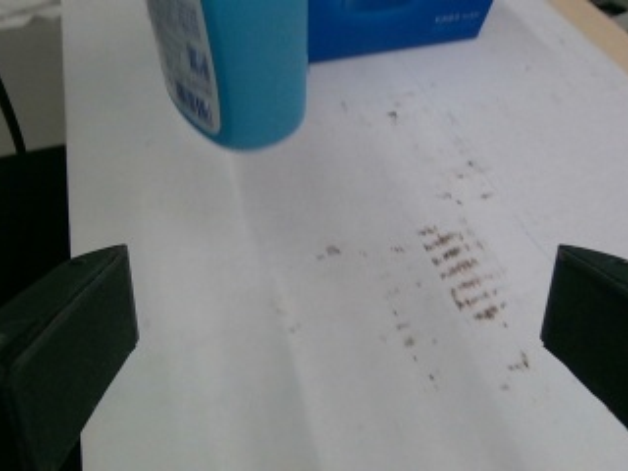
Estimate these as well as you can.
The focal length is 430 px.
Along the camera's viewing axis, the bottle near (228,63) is 15cm out.
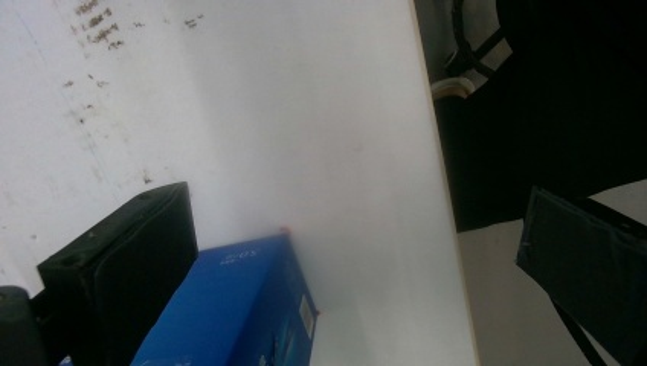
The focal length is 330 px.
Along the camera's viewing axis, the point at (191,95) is 28cm out.
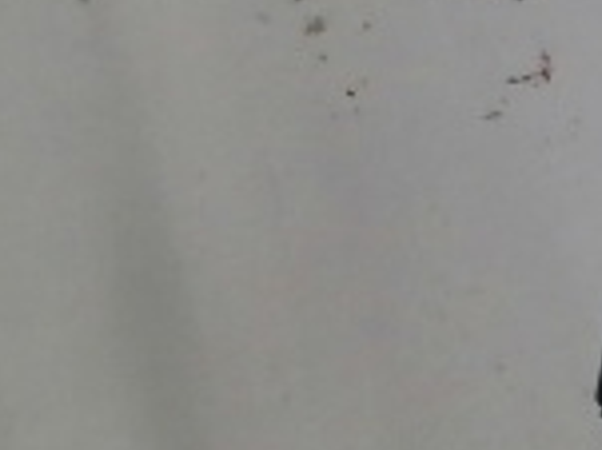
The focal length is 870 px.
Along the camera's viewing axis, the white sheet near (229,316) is 24cm out.
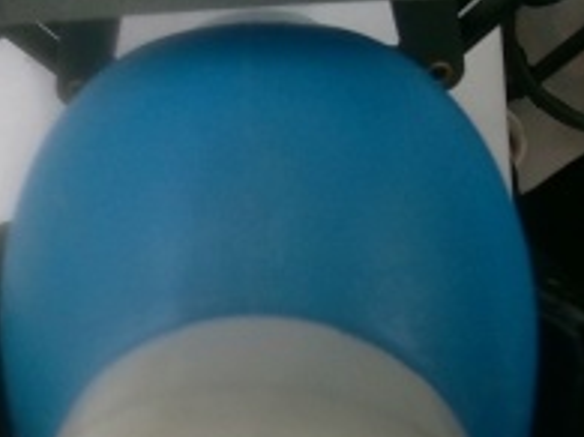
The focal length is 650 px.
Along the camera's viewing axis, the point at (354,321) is 7cm out.
